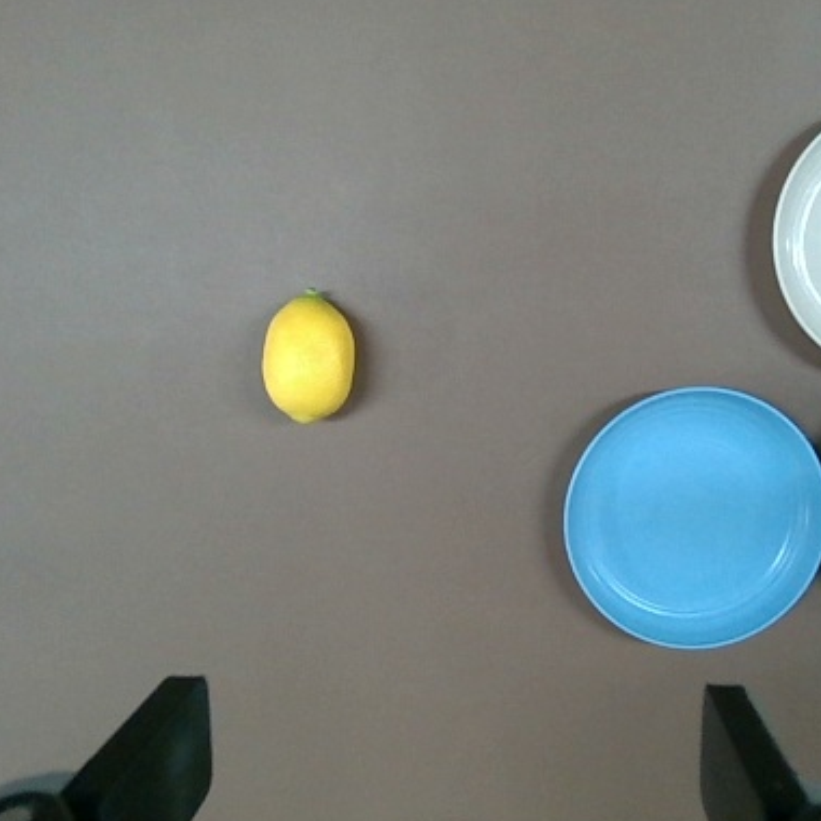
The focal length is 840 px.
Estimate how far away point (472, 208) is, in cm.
61.2
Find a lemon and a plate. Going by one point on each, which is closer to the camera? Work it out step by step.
Lemon: pixel (310, 346), depth ≈ 56.5 cm
Plate: pixel (698, 498), depth ≈ 63.3 cm
Comparison: 56.5 < 63.3
Answer: lemon
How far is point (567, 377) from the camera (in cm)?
62.8
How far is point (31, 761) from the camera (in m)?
0.656
